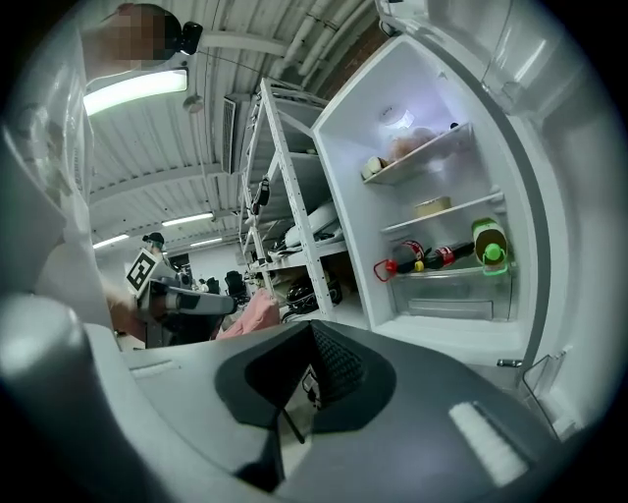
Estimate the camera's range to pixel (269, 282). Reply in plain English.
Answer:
The z-distance from the camera to pixel (269, 282) is 1.317 meters.
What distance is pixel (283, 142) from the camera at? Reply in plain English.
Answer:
The camera sees pixel (283, 142) at a depth of 0.499 meters.
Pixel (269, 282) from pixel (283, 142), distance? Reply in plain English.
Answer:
Straight-line distance, pixel (269, 282) to pixel (283, 142): 1.129 meters.
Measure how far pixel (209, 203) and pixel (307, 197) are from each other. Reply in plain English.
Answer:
Pixel (209, 203) and pixel (307, 197) sit about 3.226 meters from each other.
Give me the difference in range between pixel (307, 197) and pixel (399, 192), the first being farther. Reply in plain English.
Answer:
Pixel (307, 197) sits deeper in the scene than pixel (399, 192), by 0.441 meters.
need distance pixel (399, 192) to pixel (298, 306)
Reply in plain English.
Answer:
Pixel (399, 192) and pixel (298, 306) are 0.983 meters apart.
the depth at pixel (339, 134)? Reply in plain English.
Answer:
Measured from the camera, pixel (339, 134) is 0.494 meters away.
